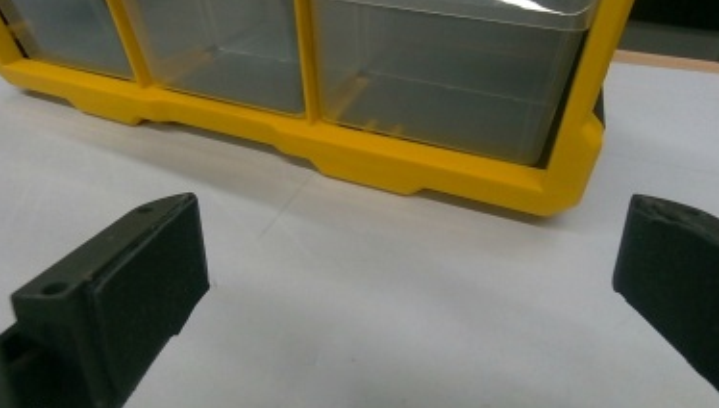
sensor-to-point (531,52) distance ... 160 mm
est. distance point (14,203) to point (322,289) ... 176 mm
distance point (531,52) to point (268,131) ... 140 mm
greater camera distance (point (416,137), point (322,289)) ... point (416,137)
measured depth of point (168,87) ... 260 mm
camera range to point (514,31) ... 157 mm
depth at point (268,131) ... 232 mm
